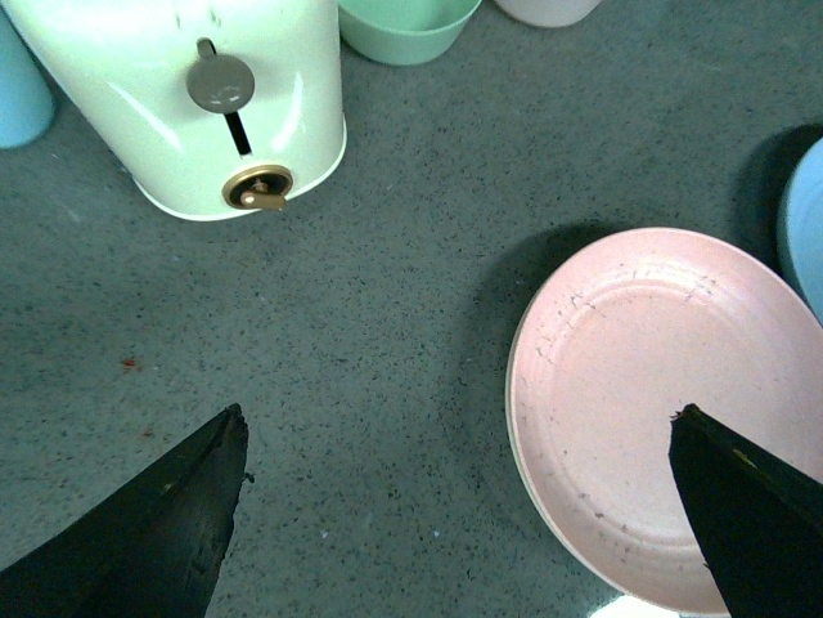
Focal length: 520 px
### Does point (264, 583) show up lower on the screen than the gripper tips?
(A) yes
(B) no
A

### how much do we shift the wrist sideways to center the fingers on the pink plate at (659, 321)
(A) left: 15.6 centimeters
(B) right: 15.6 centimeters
B

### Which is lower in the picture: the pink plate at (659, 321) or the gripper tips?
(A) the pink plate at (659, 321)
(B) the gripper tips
B

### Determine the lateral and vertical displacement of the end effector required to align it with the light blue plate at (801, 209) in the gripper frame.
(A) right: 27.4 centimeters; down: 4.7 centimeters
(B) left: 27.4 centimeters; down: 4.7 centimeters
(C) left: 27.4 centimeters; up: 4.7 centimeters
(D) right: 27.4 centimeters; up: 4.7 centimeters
A

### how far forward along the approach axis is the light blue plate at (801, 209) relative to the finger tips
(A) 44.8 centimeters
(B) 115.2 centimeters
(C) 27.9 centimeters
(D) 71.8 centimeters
C

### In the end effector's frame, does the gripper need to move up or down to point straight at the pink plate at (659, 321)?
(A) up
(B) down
B

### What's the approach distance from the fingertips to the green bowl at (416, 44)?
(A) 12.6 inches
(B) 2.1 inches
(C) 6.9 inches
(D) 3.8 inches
A

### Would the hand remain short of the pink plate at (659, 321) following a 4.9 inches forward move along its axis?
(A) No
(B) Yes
B

